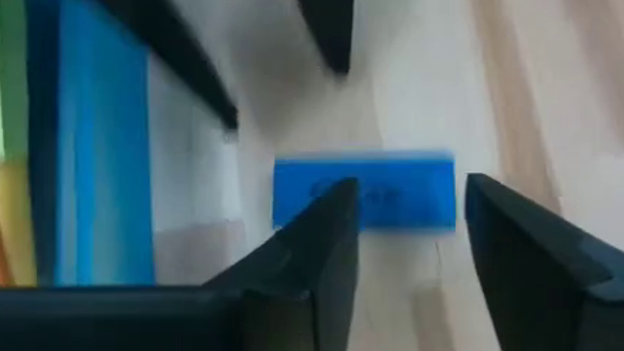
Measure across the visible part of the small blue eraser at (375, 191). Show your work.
Real size ≈ 5.0 cm
Opposite edges: (273, 191), (454, 191)
Apparent size = 454 − 273 = 181 px
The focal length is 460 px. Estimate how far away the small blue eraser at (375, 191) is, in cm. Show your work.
Distance = focal length × real size ÷ apparent size = 460 × 5.0 ÷ 181 = 12.7 cm
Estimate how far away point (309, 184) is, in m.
0.128
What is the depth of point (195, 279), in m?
0.130
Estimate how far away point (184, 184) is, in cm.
13.8
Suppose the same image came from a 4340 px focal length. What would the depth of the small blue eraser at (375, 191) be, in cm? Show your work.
Distance = focal length × real size ÷ apparent size = 4340 × 5.0 ÷ 181 = 119.9 cm
